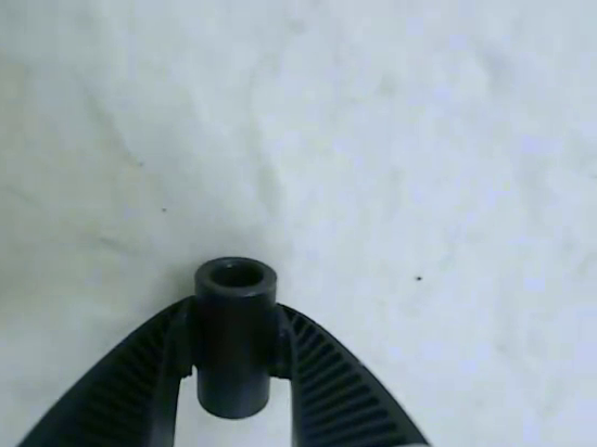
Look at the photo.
**Give your best guess for how wide the short black tubular sleeve is. [inches]**
Something like 0.9 inches.

**How long do you think the short black tubular sleeve is, in inches?**
It measures roughly 1.6 inches.

